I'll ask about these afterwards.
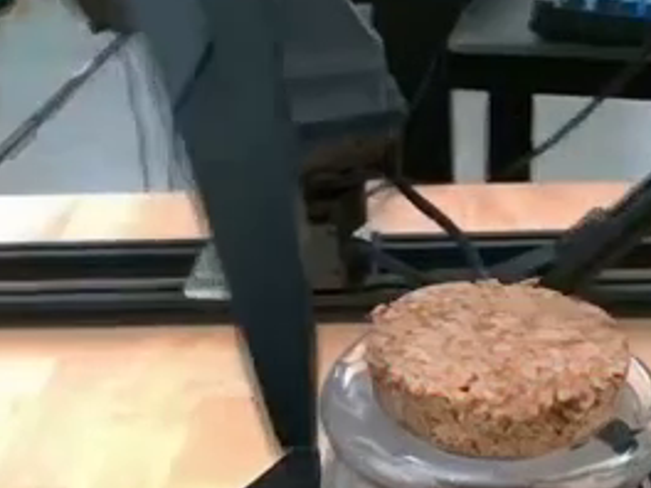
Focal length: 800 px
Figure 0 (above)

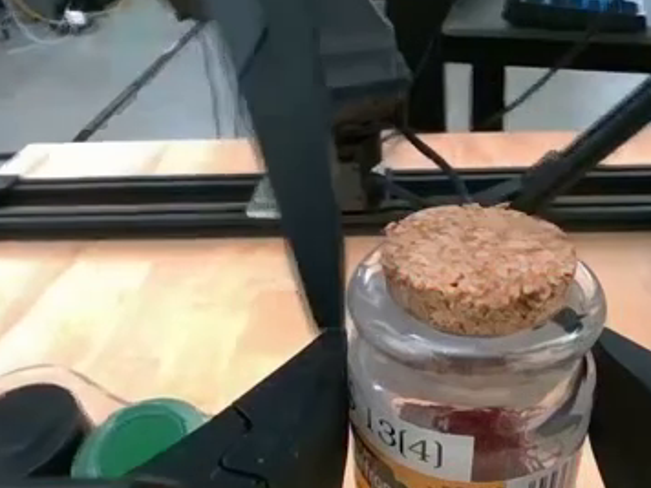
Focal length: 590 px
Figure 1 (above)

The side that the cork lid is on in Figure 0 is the right.
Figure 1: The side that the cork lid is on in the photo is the right.
